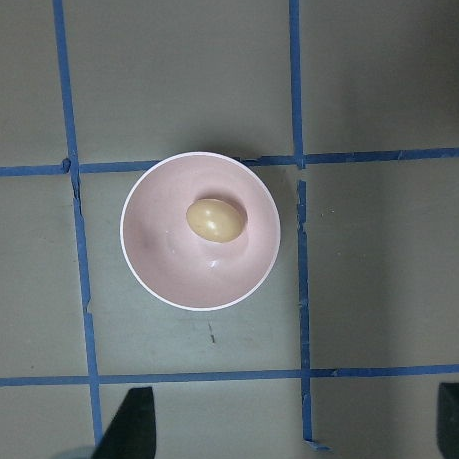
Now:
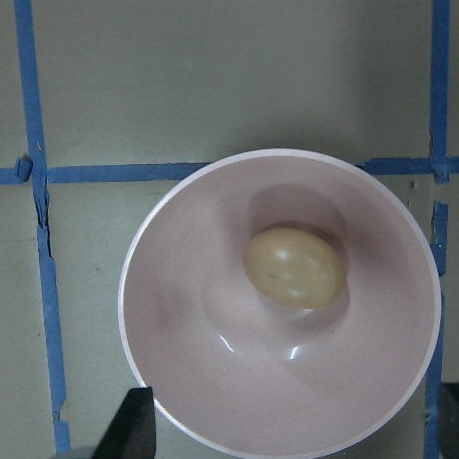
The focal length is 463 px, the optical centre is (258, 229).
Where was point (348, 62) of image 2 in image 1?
[245, 103]
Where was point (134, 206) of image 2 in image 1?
[128, 185]
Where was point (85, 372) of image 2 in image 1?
[102, 283]
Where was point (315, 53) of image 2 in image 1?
[227, 98]
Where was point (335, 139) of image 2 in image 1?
[240, 145]
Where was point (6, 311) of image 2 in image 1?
[56, 247]
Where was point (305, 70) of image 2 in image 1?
[222, 108]
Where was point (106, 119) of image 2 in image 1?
[112, 136]
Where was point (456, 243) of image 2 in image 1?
[311, 203]
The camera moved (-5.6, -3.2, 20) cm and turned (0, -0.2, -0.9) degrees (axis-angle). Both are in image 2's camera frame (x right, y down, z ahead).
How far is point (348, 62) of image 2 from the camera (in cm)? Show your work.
Same point in image 1: (245, 103)
Lens distortion: small
Without the rotation = (245, 103) rotated by (0, 0.2, 0.9) degrees = (249, 103)
Parallax in x = 249 - 348 = -99 px
Pixels from centre = 249 - 258 = -9 px
Depth = (focal length · move right - pixels from centre · move ahead) / parallax = (463 · (-5.6) - (-9) · 20) / (-99) = (-2592.8 - (-180)) / (-99) = -2412.8 / (-99) = 24.4 cm
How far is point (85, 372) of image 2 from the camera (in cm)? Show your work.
Same point in image 1: (102, 283)
Lens distortion: small
Without the rotation = (102, 283) rotated by (0, 0.2, 0.9) degrees = (103, 280)
Parallax in y = 280 - 372 = -92 px
Pixels from centre = 280 - 229 = 51 px
Depth = (focal length · move down - pixels from centre · move ahead) / parallax = (463 · (-3.2) - 51 · 20) / (-92) = (-1481.6 - 1020) / (-92) = -2501.6 / (-92) = 27.2 cm
